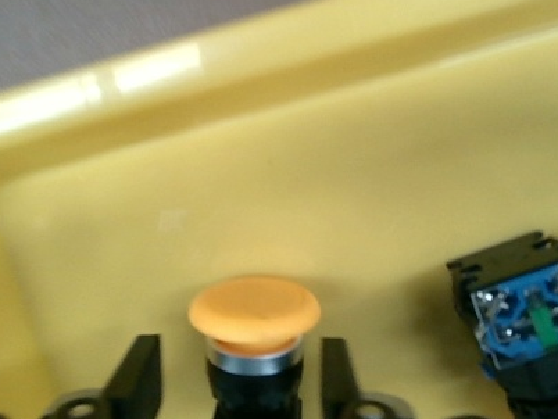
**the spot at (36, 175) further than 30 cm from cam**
No

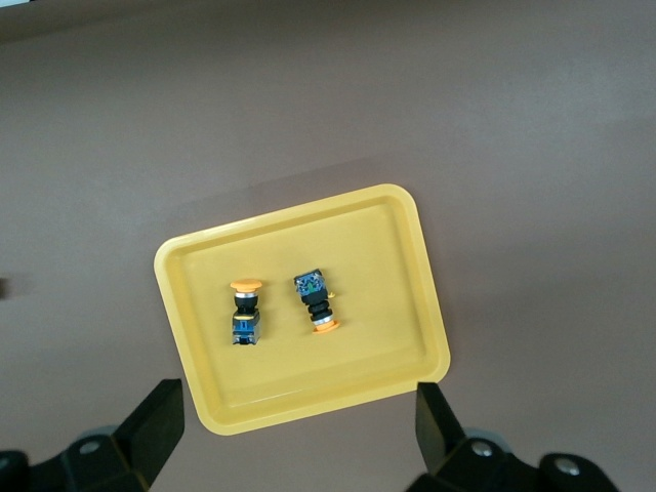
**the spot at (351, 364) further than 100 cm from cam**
No

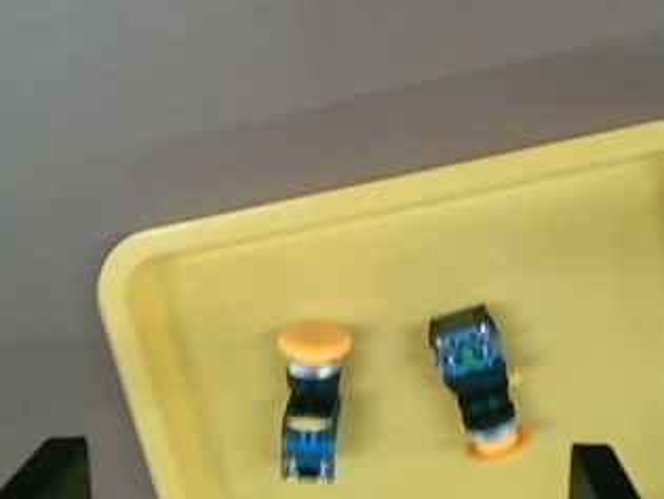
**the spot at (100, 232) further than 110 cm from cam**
No

